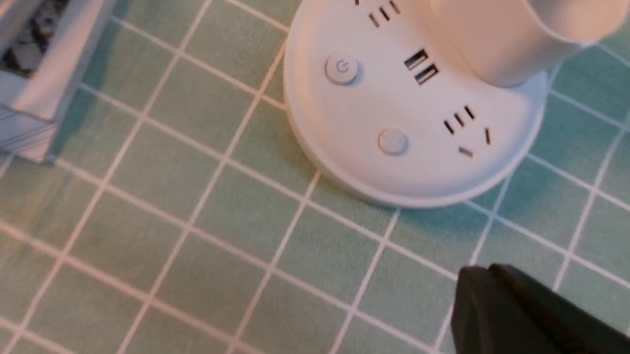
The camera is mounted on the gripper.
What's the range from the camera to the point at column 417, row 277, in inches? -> 9.3 inches.
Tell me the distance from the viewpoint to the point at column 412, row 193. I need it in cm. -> 21.2 centimetres.
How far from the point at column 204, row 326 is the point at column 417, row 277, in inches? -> 4.4 inches.
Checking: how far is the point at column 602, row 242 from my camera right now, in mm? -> 248 millimetres.
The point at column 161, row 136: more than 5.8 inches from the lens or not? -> Yes.
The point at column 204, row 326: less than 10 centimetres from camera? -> No.
